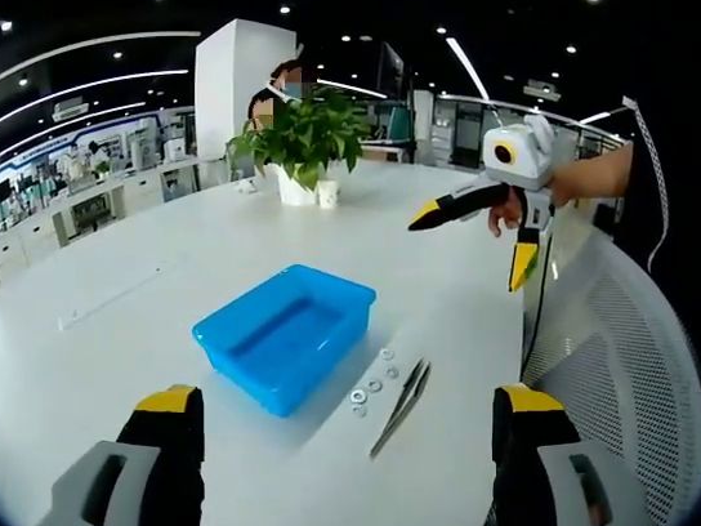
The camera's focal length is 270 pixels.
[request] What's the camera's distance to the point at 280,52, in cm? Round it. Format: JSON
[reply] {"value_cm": 291}
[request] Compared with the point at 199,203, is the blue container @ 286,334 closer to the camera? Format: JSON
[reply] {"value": true}
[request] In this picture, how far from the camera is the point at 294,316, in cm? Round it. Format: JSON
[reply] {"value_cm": 33}
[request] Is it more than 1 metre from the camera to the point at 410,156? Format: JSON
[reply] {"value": true}
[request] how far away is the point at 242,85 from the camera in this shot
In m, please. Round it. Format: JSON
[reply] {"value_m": 2.73}
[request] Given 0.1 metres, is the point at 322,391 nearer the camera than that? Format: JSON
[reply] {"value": false}
